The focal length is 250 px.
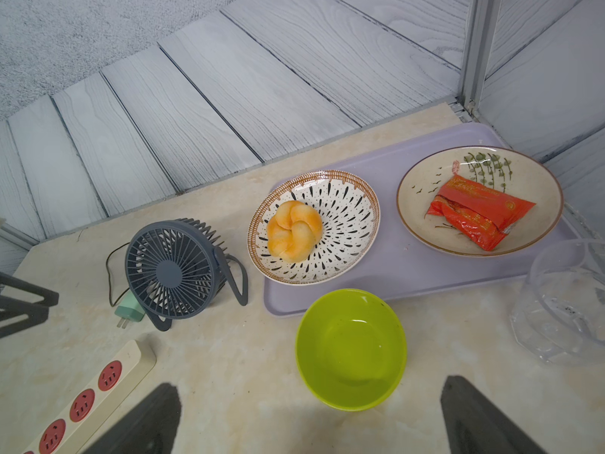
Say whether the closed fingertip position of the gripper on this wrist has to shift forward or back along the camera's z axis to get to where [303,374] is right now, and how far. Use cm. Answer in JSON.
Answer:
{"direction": "forward", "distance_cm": 15.2}

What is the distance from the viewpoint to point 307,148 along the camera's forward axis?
21.73 inches

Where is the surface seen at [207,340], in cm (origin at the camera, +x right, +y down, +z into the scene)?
(-13.6, 15.2, 35.4)

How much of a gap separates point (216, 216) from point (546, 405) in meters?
0.509

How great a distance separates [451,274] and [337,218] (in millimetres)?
167

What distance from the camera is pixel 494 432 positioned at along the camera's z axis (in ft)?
0.207

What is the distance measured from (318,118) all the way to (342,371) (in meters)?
0.436

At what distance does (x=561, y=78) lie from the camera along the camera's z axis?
13.17 inches

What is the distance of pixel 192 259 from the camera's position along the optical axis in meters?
0.324

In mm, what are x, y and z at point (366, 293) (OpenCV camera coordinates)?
(68, 67, 269)

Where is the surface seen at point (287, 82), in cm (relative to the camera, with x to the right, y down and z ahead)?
(-2.7, -24.9, 48.8)

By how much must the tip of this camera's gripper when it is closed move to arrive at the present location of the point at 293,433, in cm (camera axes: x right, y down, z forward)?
(-0.8, 14.8, 16.6)

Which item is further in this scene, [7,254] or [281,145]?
[7,254]

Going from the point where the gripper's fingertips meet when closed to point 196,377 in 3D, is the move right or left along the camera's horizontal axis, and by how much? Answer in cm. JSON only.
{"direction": "left", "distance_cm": 14.1}

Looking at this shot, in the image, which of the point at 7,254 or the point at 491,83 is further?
the point at 7,254

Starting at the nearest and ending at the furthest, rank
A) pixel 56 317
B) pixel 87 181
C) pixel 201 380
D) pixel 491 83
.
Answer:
pixel 201 380
pixel 491 83
pixel 56 317
pixel 87 181

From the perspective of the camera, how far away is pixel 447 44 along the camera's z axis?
44.3 centimetres

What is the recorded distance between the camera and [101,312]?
457 mm

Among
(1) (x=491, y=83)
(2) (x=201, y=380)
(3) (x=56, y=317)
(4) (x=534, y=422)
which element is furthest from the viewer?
(3) (x=56, y=317)

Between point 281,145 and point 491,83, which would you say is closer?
point 491,83

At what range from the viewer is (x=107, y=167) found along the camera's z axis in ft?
1.989

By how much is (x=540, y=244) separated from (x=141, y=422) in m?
0.386

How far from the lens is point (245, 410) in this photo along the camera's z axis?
285 mm

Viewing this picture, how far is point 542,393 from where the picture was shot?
0.220 m

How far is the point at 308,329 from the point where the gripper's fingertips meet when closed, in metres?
0.191

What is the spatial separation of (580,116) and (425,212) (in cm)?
20.1

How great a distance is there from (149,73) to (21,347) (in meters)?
0.544
